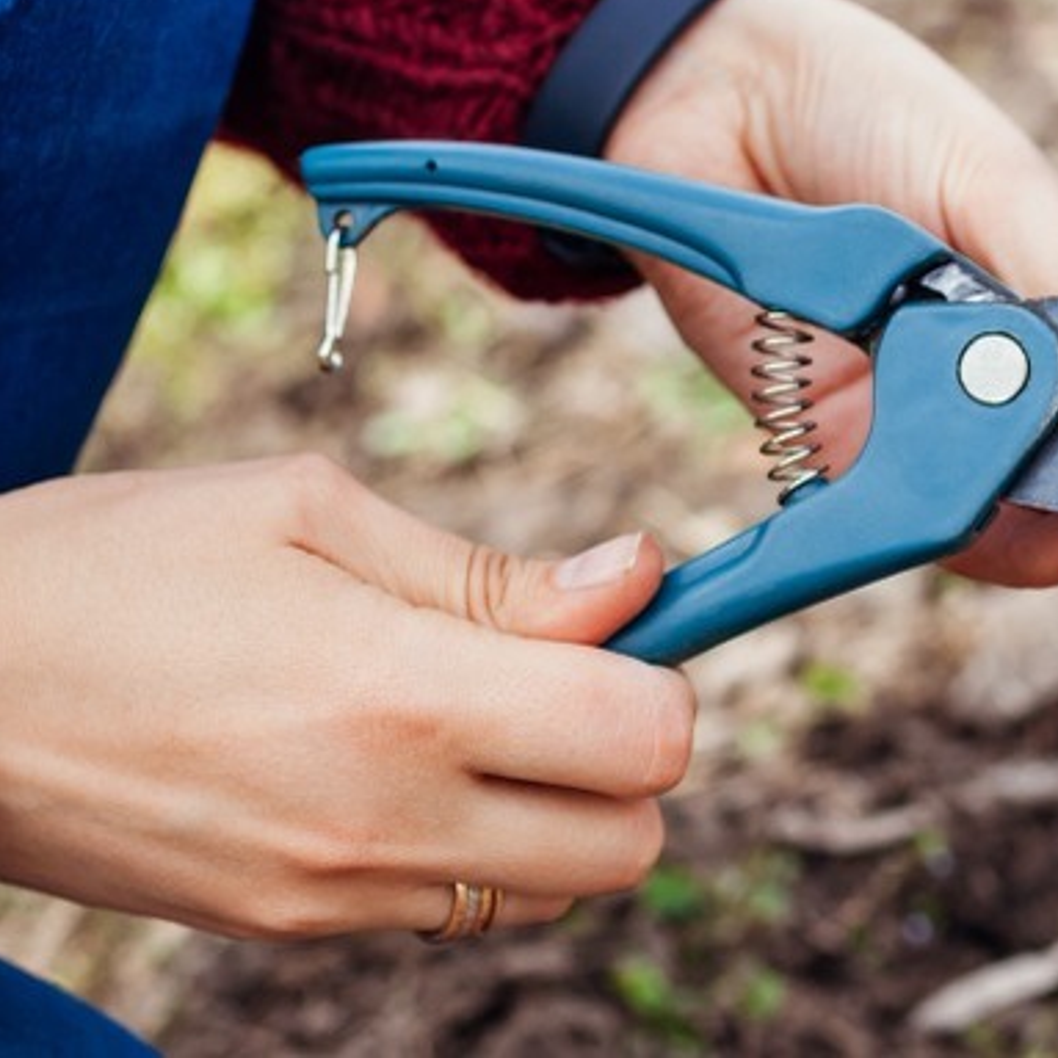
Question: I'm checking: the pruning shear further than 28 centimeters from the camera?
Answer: yes

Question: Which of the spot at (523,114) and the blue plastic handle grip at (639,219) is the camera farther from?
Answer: the spot at (523,114)

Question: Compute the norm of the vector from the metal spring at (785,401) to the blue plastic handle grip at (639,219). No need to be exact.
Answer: 4 centimeters

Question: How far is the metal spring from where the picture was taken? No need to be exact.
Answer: 67 centimeters

